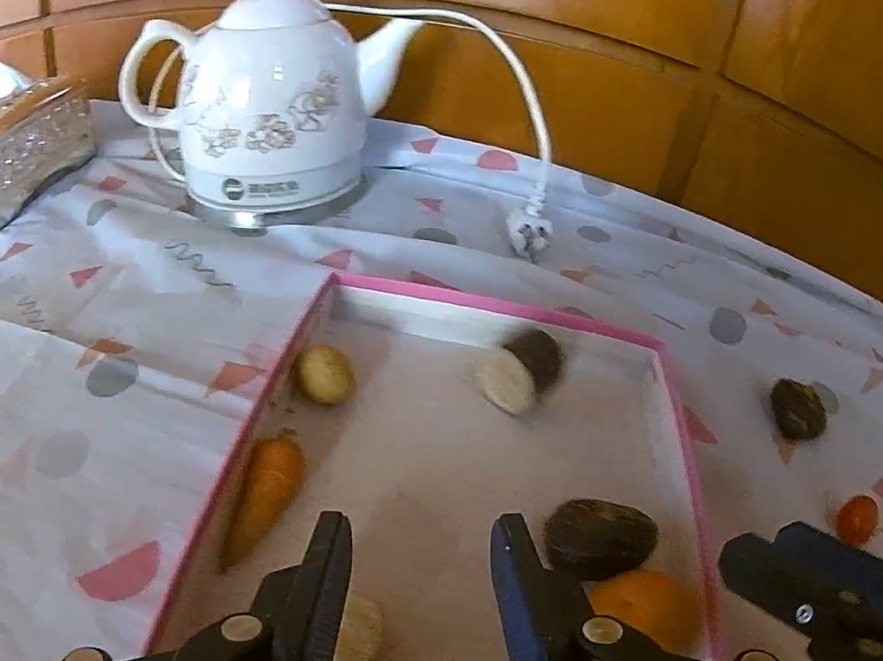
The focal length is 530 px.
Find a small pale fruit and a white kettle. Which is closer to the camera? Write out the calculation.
Small pale fruit: pixel (323, 371), depth ≈ 23.5 cm
White kettle: pixel (280, 93), depth ≈ 30.3 cm
Comparison: 23.5 < 30.3
Closer to the camera: small pale fruit
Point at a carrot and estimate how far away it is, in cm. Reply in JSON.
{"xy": [275, 472], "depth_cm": 19.8}
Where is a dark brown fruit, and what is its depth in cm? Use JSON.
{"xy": [593, 539], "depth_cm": 17.7}
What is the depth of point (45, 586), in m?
0.165
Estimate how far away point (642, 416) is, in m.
0.265
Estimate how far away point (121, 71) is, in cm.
47.8
